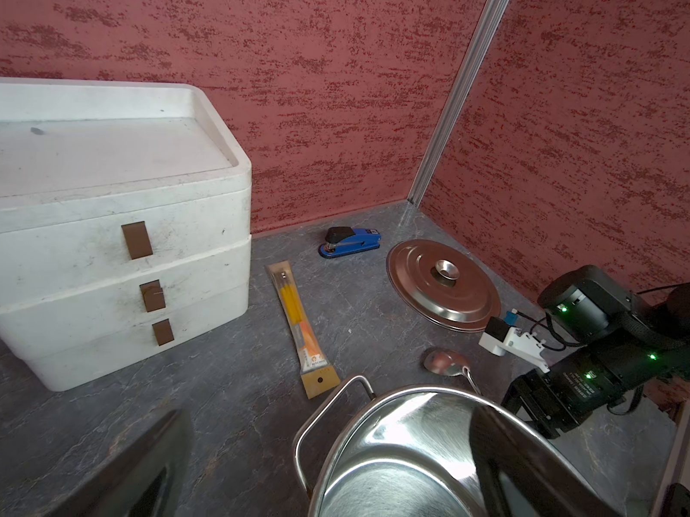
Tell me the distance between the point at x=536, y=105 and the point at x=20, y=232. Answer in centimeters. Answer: about 87.9 cm
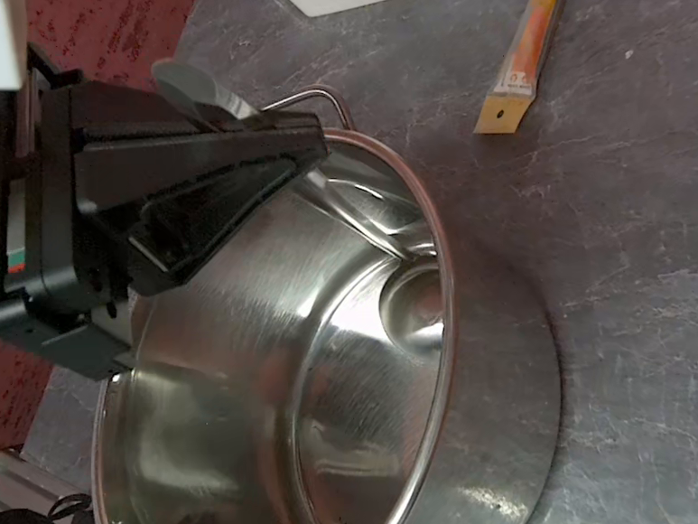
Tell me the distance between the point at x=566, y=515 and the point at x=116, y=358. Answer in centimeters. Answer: about 28.9 cm
